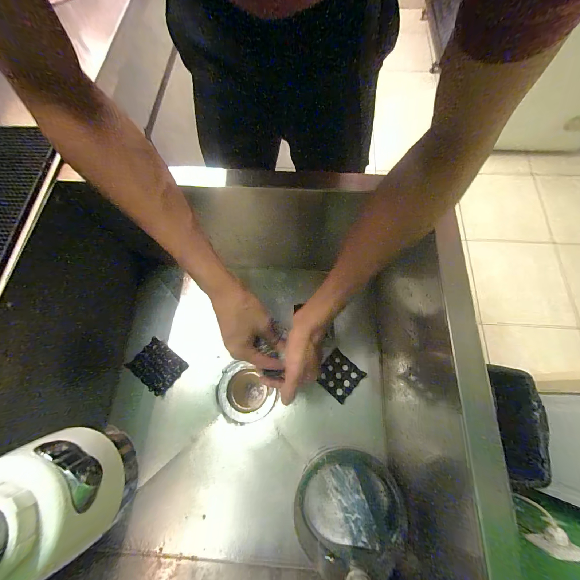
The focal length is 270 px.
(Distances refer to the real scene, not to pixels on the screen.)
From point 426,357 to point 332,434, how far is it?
0.710ft

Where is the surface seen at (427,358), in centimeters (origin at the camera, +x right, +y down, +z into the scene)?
(24.0, 12.0, 48.1)

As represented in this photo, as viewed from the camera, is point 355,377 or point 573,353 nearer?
point 355,377

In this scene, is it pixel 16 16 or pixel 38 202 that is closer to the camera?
pixel 16 16

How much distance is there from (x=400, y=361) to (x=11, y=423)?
57.0cm

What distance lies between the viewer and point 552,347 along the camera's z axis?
1208 mm

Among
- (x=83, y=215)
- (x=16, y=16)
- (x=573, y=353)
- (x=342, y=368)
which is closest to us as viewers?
(x=16, y=16)

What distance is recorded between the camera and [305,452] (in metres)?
0.48

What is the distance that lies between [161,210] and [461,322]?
0.36m

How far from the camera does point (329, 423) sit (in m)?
0.50

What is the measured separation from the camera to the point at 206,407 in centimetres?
50.1

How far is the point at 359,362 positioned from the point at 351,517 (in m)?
0.24

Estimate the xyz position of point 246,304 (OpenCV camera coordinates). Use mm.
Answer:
(-55, 18, 352)

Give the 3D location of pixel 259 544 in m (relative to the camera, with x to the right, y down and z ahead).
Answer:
(-0.048, 0.407, 0.440)

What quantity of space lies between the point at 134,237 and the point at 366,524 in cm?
59.0

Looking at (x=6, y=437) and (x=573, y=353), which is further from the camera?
(x=573, y=353)

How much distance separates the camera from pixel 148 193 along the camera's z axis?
32.5 centimetres

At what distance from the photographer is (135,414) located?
488 millimetres

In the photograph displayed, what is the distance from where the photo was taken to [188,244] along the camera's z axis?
0.34m

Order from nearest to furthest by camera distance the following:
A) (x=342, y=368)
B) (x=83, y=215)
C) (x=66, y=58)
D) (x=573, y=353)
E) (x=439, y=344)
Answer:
(x=66, y=58) < (x=83, y=215) < (x=439, y=344) < (x=342, y=368) < (x=573, y=353)

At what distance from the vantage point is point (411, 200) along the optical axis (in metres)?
0.34

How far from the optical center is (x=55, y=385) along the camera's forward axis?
1.262 ft

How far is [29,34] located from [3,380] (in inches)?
14.10
